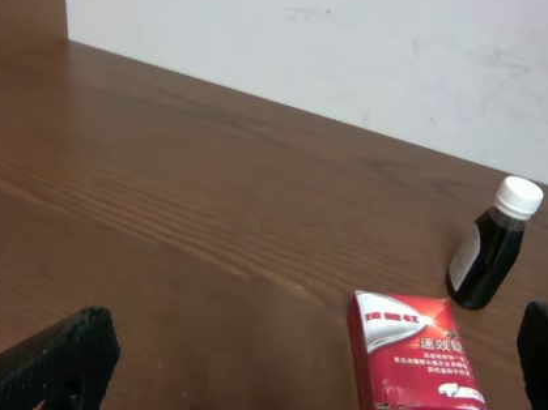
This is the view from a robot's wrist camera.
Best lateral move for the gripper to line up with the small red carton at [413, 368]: right.
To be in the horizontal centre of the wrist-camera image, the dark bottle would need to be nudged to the left.
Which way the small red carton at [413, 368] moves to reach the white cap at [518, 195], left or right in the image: right.
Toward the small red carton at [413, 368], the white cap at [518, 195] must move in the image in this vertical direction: down.
